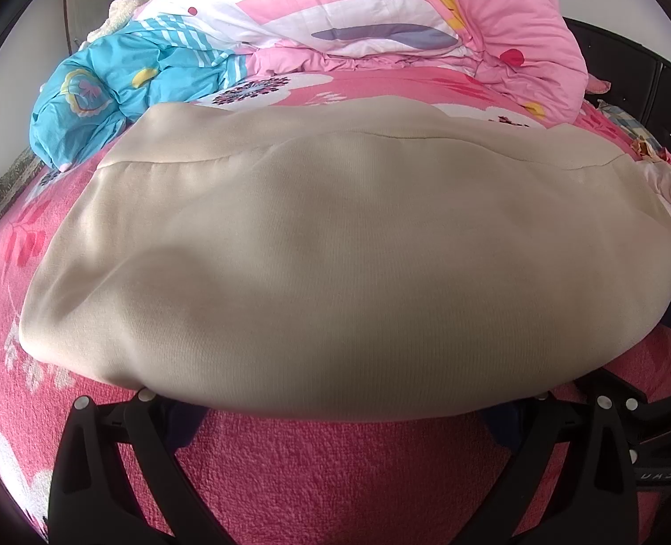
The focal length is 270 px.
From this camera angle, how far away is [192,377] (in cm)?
6.3

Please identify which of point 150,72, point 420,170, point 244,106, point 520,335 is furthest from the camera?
point 150,72

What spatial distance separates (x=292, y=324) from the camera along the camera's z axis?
0.227ft

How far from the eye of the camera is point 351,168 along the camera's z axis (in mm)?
112

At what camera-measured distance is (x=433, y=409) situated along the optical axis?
0.062 meters

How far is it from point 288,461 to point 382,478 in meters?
0.039

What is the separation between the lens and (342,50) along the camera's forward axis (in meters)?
0.477

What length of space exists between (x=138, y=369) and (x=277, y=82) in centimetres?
56.4

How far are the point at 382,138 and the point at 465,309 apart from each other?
0.315 ft

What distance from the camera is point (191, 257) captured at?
9.0 centimetres

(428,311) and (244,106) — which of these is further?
(244,106)

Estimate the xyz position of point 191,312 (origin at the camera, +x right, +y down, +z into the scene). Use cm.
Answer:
(-4.2, 1.2, 7.1)

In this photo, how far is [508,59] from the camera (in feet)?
1.245

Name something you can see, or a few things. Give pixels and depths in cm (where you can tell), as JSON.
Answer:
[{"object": "big beige knit garment", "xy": [342, 264], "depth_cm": 8.0}, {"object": "crumpled blue patterned quilt", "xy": [106, 99]}, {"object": "puffy pink duvet", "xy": [519, 34]}, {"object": "fuzzy pink floral bed blanket", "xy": [342, 481], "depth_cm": 8.8}]

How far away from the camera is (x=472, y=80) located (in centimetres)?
49.8

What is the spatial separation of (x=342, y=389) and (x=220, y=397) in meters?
0.033

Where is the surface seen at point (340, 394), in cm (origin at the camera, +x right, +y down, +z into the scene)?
(0.1, 2.9, 6.2)
